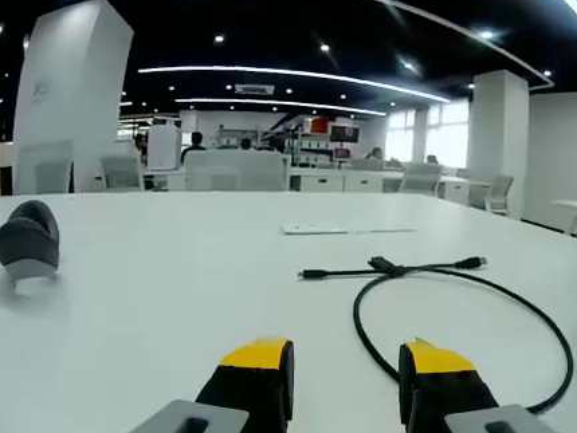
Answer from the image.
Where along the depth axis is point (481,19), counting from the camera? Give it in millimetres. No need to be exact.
The distance from the camera to point (481,19) is 2166 millimetres.
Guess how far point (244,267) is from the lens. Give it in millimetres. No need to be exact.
The estimated depth of point (244,267) from the camera is 389 millimetres.
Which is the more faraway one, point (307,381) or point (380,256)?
Of the pair point (307,381) and point (380,256), the one farther out is point (380,256).
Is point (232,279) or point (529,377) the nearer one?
Looking at point (232,279) and point (529,377), the camera sits closer to point (529,377).
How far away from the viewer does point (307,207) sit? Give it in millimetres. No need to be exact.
Point (307,207) sits 849 millimetres from the camera.
